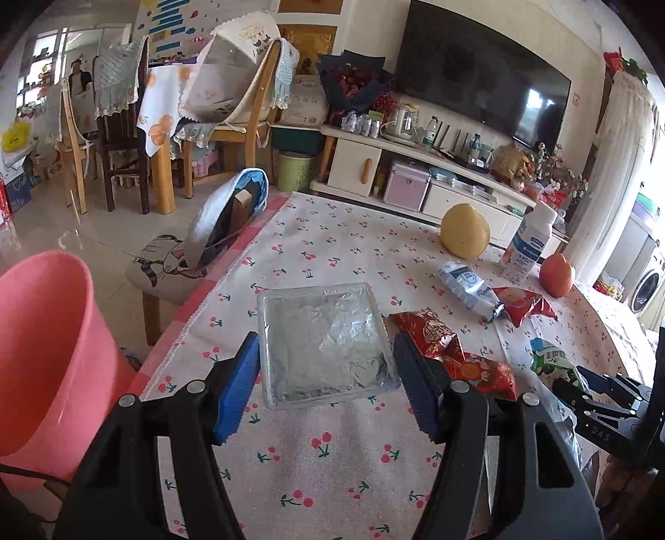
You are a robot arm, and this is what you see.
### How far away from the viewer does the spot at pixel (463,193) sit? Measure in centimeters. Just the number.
125.2

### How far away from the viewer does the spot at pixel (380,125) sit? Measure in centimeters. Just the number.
119.4

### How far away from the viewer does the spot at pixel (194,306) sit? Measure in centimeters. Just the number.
19.9

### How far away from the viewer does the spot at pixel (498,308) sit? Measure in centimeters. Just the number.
23.7

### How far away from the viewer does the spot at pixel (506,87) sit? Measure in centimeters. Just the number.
100.7

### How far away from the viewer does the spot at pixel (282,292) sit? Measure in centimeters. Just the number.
12.8

